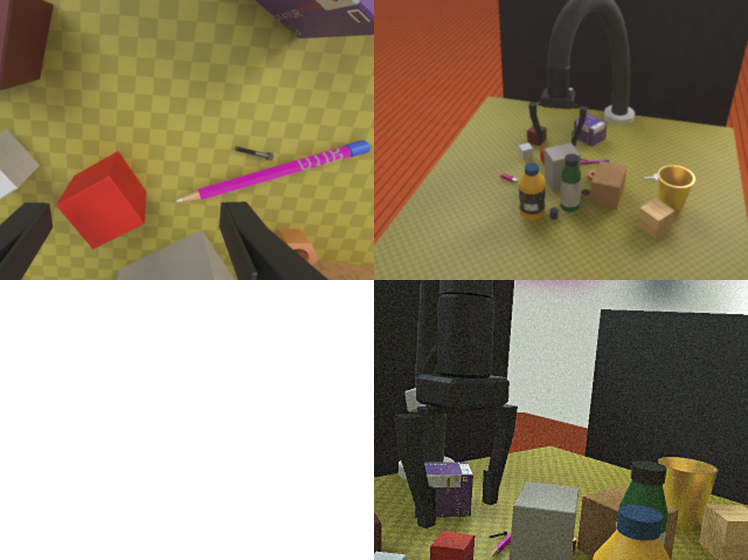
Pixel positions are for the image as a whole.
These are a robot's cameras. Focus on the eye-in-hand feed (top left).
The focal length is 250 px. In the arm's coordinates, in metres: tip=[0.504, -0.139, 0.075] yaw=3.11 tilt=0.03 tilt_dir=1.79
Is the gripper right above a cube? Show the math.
Cube: at (104, 201)
Spot straight below the gripper: (141, 163)
Gap right in the picture ≈ -0.018 m
Gap up in the picture ≈ -0.005 m
Picture right, in the arm's axes = (cos(yaw), sin(yaw)) = (cos(3.11), sin(3.11)) = (-1.000, 0.032)
Picture up, in the arm's axes = (-sin(yaw), cos(yaw)) = (-0.032, -1.000)
Move = gap right × picture right + gap up × picture up = -0.018 × (-1.000, 0.032) + (-0.005) × (-0.032, -1.000) = (0.018, 0.004) m
New position = tip + move = (0.504, -0.139) + (0.018, 0.004) = (0.522, -0.135) m
Distance to move = √(0.018² + 0.004²) = 0.018 m
Lined up (within 0.02 m)? 0.018 < 0.02, so yes
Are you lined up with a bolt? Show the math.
Bolt: at (255, 153)
Spot straight below the gripper: (141, 163)
Gap right in the picture ≈ 0.069 m
Gap up in the picture ≈ 0.007 m
Picture right, in the arm's axes = (cos(yaw), sin(yaw)) = (cos(3.11), sin(3.11)) = (-1.000, 0.032)
Picture up, in the arm's axes = (-sin(yaw), cos(yaw)) = (-0.032, -1.000)
Move = gap right × picture right + gap up × picture up = 0.069 × (-1.000, 0.032) + 0.007 × (-0.032, -1.000) = (-0.069, -0.005) m
New position = tip + move = (0.504, -0.139) + (-0.069, -0.005) = (0.435, -0.144) m
Distance to move = √((-0.069)² + (-0.005)²) = 0.069 m
Lined up (within 0.02 m)? 0.069 ≥ 0.02, so no
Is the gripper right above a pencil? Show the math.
Pencil: at (279, 171)
Spot straight below the gripper: (141, 163)
Gap right in the picture ≈ 0.083 m
Gap up in the picture ≈ -0.002 m
Picture right, in the arm's axes = (cos(yaw), sin(yaw)) = (cos(3.11), sin(3.11)) = (-1.000, 0.032)
Picture up, in the arm's axes = (-sin(yaw), cos(yaw)) = (-0.032, -1.000)
Move = gap right × picture right + gap up × picture up = 0.083 × (-1.000, 0.032) + (-0.002) × (-0.032, -1.000) = (-0.083, 0.005) m
New position = tip + move = (0.504, -0.139) + (-0.083, 0.005) = (0.421, -0.134) m
Distance to move = √((-0.083)² + 0.005²) = 0.083 m
Lined up (within 0.02 m)? 0.083 ≥ 0.02, so no
